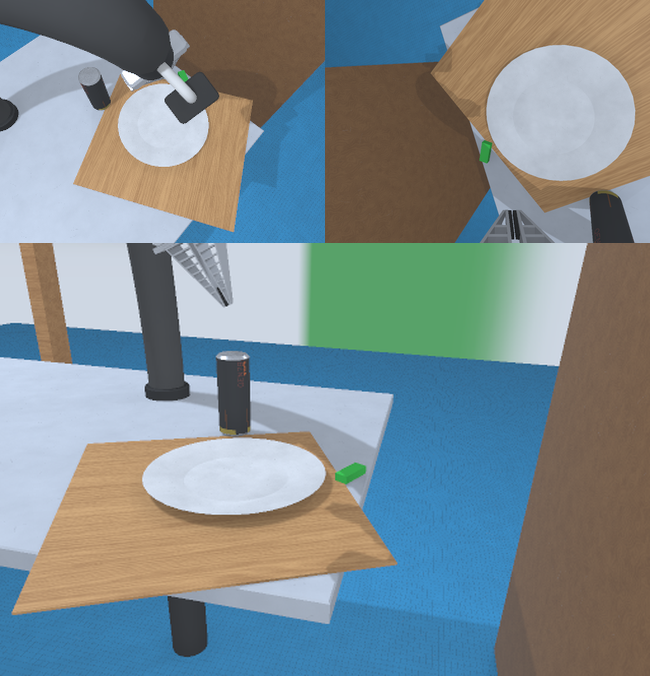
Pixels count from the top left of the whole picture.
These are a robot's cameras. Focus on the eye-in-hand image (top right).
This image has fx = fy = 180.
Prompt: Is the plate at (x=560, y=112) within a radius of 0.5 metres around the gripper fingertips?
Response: Yes.

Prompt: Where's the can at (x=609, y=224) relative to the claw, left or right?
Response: right

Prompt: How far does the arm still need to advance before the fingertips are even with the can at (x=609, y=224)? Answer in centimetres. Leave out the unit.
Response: 12.5

